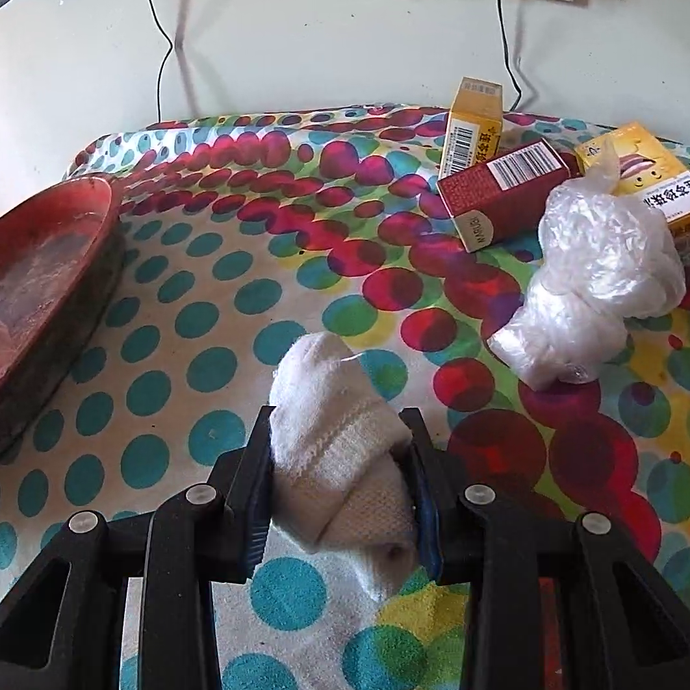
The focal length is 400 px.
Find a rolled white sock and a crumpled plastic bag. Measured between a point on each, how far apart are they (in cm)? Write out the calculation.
Rolled white sock: at (334, 436), depth ~ 9.1 cm
Crumpled plastic bag: at (593, 293), depth ~ 10.4 cm
Offset across the image ~ 8.6 cm
Depth offset = 10.4 - 9.1 = 1.3 cm
Straight-line distance = sqrt(offset across the image**2 + depth offset**2) = sqrt(8.6**2 + 1.3**2) = 8.7 cm
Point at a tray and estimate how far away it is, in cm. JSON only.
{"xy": [82, 293], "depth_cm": 18.2}
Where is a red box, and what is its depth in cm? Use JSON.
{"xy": [504, 194], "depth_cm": 16.3}
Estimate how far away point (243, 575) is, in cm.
6.5
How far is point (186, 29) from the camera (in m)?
0.345
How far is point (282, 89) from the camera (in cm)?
38.2
